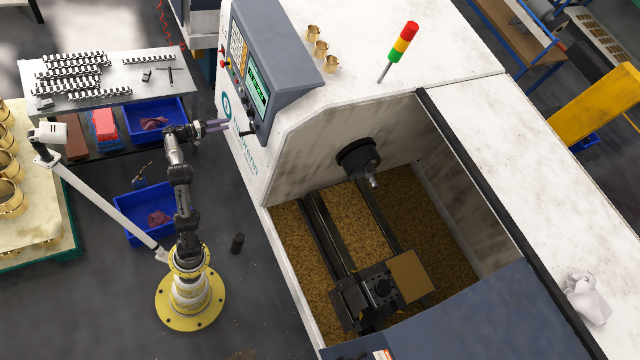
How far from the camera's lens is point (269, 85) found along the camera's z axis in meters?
1.430

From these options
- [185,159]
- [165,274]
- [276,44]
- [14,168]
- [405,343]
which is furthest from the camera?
[185,159]

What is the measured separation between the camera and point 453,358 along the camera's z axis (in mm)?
1117

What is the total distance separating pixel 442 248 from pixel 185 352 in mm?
1758

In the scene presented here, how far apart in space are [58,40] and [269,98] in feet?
8.516

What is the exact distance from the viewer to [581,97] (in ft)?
9.950

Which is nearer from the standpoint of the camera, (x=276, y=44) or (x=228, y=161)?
(x=276, y=44)

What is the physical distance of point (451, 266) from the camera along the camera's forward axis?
242.2 cm

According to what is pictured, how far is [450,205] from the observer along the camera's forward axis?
2.492 meters

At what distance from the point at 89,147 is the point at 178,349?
4.625 feet

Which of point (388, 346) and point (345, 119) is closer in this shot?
point (388, 346)

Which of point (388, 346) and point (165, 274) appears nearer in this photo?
point (388, 346)

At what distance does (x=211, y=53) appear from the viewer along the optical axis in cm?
290.3

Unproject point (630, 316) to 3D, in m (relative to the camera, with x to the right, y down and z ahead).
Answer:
(1.163, 0.511, 1.370)

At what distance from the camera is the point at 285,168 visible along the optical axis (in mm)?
1746

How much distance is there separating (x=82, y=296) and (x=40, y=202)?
23.82 inches

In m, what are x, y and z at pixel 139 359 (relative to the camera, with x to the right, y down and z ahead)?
(-1.049, 1.043, 2.125)

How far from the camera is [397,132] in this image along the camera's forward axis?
77.81 inches

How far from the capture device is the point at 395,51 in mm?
1416

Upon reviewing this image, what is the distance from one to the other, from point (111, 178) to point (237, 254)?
1.038 meters

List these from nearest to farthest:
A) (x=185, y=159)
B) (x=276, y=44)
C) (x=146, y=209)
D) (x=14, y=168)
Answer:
(x=276, y=44) → (x=14, y=168) → (x=146, y=209) → (x=185, y=159)

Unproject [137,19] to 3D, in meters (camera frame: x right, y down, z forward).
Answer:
(-1.664, -1.463, 3.333)

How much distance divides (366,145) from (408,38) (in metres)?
0.603
